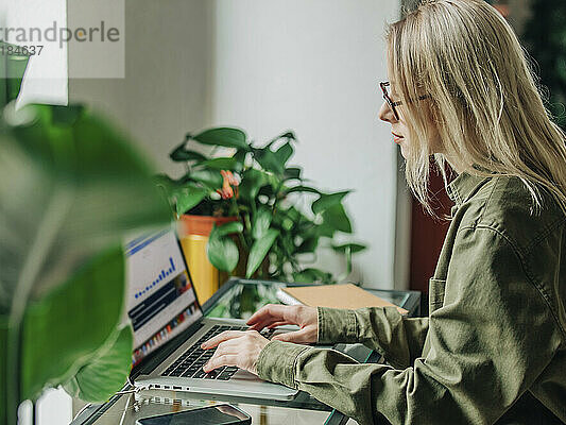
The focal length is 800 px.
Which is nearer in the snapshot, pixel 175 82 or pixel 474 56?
pixel 474 56

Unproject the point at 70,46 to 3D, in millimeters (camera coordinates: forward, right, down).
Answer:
(1908, -503, -394)

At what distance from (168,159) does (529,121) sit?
1554mm

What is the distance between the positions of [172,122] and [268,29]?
0.45m

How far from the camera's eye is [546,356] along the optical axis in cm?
109

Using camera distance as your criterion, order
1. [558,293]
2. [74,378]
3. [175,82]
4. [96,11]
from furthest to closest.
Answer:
1. [175,82]
2. [96,11]
3. [558,293]
4. [74,378]

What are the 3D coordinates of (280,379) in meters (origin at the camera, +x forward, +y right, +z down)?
(1.25, 0.00, 0.26)

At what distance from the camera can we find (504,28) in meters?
1.25

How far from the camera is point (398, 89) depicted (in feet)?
4.20

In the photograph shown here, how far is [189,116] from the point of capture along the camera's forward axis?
8.77ft

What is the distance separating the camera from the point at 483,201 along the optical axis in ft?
3.76

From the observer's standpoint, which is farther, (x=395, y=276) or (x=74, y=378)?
(x=395, y=276)

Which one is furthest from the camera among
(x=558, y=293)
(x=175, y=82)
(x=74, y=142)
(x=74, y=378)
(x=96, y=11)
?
(x=175, y=82)

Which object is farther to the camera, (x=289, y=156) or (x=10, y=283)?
(x=289, y=156)

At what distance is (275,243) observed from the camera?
2.30 metres

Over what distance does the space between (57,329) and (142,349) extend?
34.3 inches

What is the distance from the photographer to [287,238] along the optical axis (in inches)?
90.7

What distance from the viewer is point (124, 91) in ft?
7.39

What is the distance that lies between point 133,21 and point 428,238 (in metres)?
1.24

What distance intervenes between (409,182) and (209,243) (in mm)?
795

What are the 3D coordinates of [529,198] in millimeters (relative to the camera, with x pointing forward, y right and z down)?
(1146, 351, -20)

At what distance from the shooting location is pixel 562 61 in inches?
118

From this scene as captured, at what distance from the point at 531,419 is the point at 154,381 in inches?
22.8
